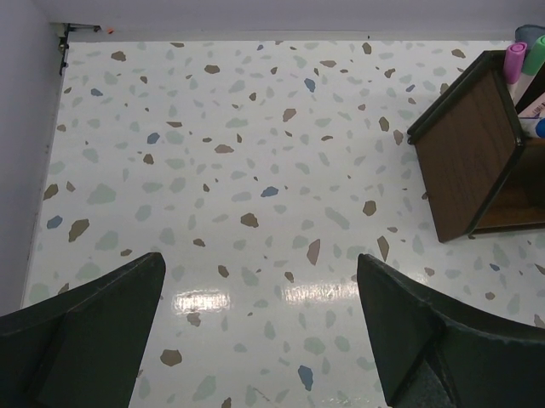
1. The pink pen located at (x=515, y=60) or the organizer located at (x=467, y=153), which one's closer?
The pink pen is closer.
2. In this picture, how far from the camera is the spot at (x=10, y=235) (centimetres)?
Estimated at 32.5cm.
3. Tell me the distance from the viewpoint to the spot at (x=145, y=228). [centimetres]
It's about 33.7cm away.
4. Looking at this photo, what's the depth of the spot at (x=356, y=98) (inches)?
It's roughly 16.2in from the lens.
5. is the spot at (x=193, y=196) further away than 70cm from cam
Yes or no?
No.
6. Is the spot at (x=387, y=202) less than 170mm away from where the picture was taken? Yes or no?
No.
